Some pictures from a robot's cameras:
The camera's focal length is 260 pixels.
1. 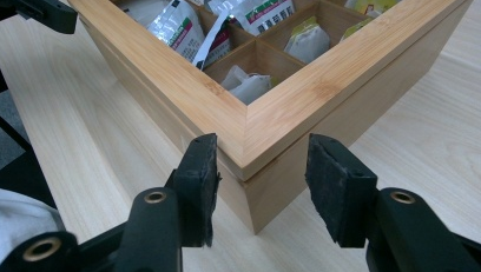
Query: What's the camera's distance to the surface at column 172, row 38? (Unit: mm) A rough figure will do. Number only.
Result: 180
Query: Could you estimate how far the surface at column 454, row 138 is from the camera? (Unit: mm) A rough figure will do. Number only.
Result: 200
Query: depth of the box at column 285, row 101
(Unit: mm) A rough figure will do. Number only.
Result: 118
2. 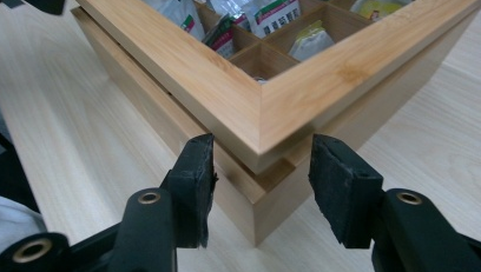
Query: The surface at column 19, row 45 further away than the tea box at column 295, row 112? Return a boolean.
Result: True
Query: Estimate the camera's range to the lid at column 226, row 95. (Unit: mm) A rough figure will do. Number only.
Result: 96
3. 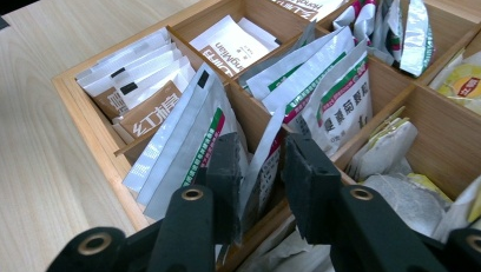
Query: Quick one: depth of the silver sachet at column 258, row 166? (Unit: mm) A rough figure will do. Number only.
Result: 91
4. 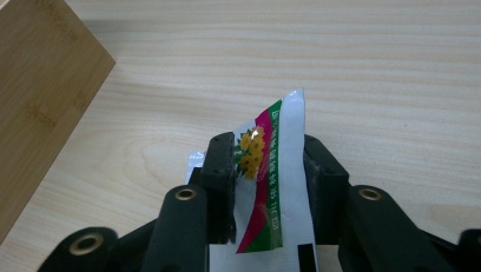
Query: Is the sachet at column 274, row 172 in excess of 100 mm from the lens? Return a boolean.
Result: False
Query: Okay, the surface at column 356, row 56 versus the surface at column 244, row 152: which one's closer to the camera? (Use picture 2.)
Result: surface at column 244, row 152
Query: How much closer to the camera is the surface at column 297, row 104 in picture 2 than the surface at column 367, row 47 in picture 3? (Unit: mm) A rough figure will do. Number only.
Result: 48
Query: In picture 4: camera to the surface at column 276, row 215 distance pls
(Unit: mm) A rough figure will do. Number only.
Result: 76
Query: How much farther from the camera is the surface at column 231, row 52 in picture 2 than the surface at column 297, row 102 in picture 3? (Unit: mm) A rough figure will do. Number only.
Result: 62
